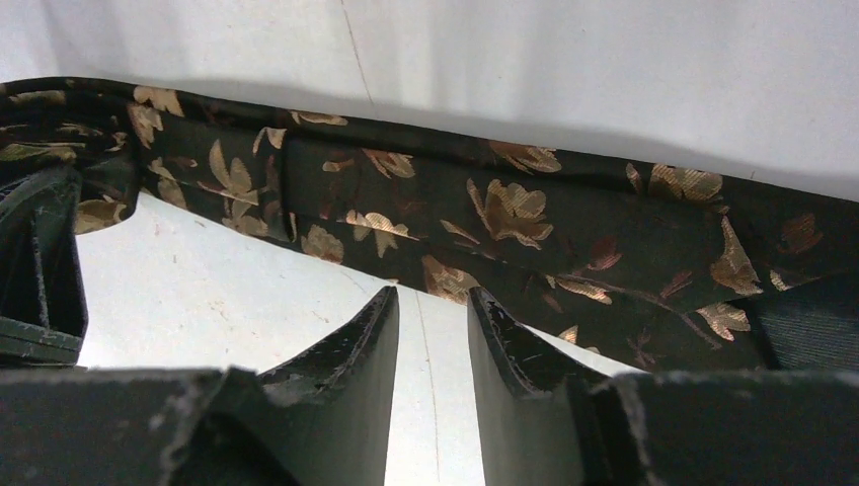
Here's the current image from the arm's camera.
(1) Measure the sideways offset of the fabric seen at (x=616, y=247) from the jaws. Roughly is fine. Reply in plain English.
Solution: Close to 6 centimeters right.
(2) Estimate the camera's range to the fabric seen at (x=616, y=247). Roughly is fine. Reply in plain English.
Solution: 14 centimeters.
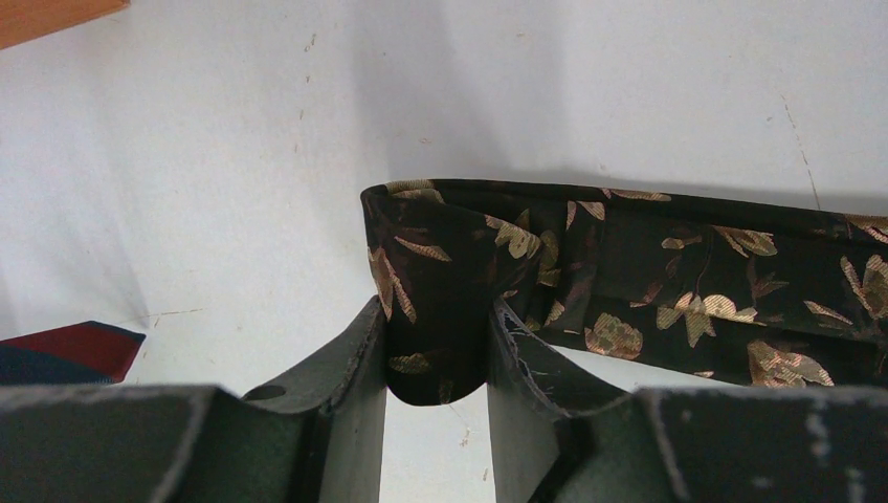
(3) Measure the sideways offset of the fabric seen at (x=726, y=290) from the jaws. Roughly is fine. Reply in plain English.
Solution: Close to 10 centimeters right.
(4) Estimate the camera's range to the fabric seen at (x=726, y=290). Roughly is fine. Reply in plain English.
Solution: 16 centimeters.
